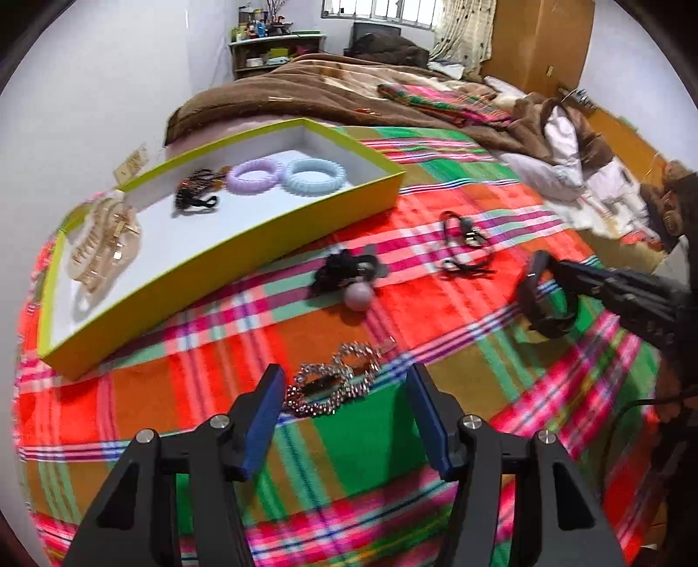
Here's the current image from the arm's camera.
Q: Which is the closer of the two, pixel 405,121 or pixel 286,401?
A: That's pixel 286,401.
Q: Compare pixel 326,95 with pixel 315,134: which one is closer to the camera?
A: I'd say pixel 315,134.
Q: Which is at less depth: pixel 334,136 or pixel 123,221?
A: Pixel 123,221 is the nearer one.
Q: Could you estimate how far pixel 183,194 is from the camera? (in inches)
A: It's 7.0 inches away.
Q: How far is pixel 405,121 away from pixel 334,136? (in inches)
A: Around 10.9 inches.
Q: how far is it pixel 183,194 to pixel 326,95
(in inches)
A: Roughly 16.3 inches in a straight line.
